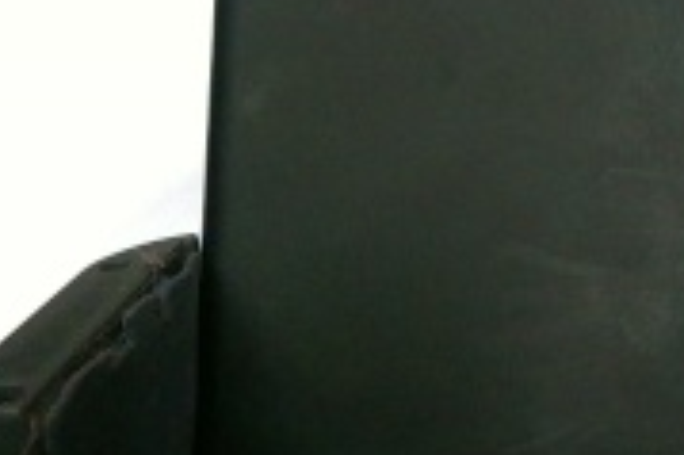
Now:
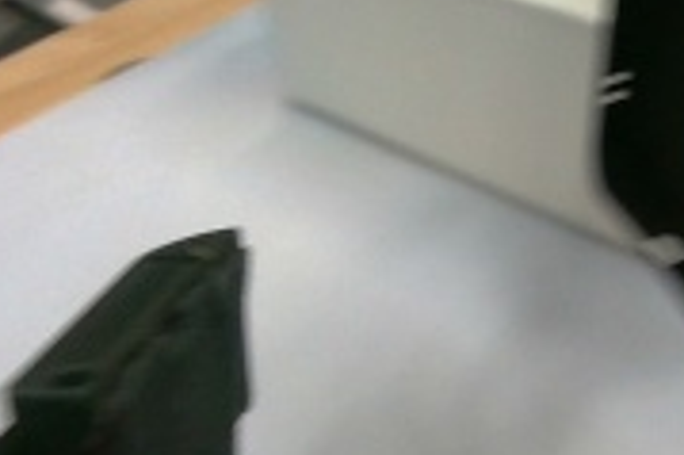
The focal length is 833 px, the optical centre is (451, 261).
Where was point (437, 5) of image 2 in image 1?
out of view
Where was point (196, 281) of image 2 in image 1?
on the gripper
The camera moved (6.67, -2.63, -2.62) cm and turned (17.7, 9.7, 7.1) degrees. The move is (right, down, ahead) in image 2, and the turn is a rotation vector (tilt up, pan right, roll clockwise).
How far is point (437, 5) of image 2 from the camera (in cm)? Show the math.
In image 1: out of view, so can't triangulate
Depth ≈ 32.1 cm
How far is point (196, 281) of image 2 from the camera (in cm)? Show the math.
In image 1: it moves with the camera, so can't triangulate
Depth ≈ 8.7 cm
